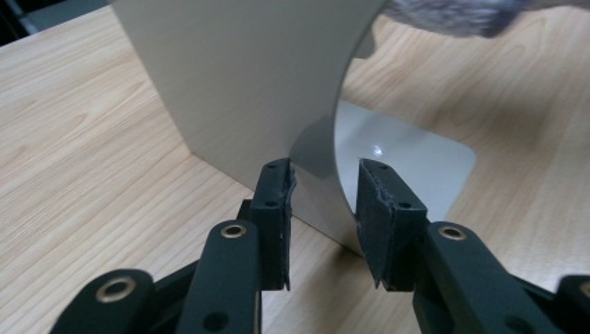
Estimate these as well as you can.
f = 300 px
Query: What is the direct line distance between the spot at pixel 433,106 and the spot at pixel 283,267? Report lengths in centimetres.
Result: Straight line: 15.0 centimeters.
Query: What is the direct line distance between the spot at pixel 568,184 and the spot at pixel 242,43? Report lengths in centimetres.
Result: Straight line: 15.3 centimeters.
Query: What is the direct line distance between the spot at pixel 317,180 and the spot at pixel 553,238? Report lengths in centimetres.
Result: Straight line: 10.2 centimeters.
